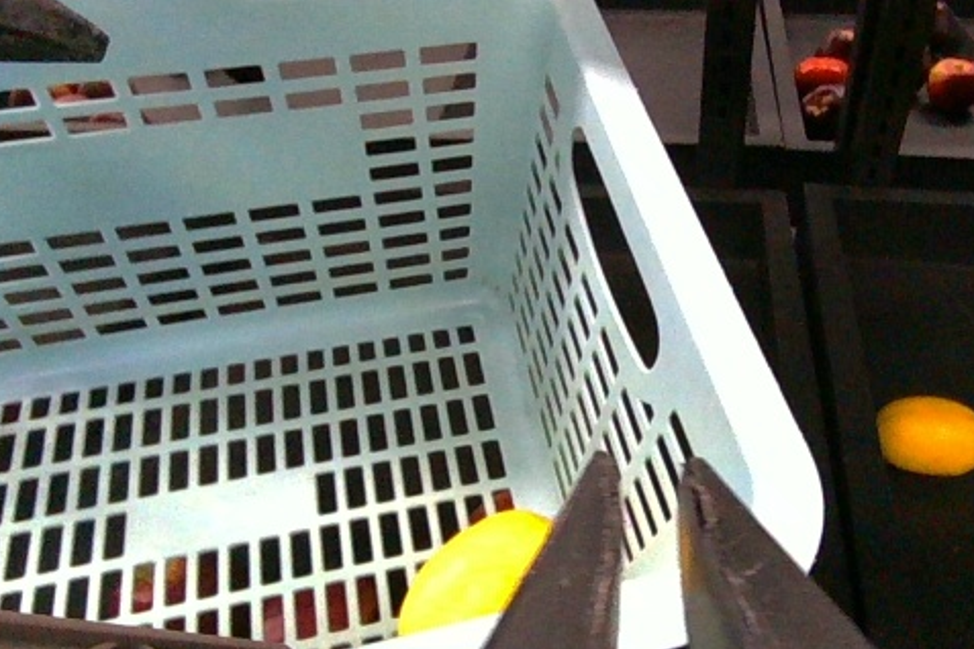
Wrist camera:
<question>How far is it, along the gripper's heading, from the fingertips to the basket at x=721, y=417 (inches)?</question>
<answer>About 3.9 in.</answer>
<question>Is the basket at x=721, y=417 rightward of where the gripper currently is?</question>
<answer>yes</answer>
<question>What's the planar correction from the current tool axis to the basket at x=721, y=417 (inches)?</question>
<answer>Move 1.2 in to the right and 2.6 in down.</answer>
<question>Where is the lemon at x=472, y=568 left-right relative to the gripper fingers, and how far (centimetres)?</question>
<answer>5.0 cm to the left, approximately.</answer>
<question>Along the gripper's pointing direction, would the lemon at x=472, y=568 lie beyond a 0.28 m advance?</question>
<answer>no</answer>
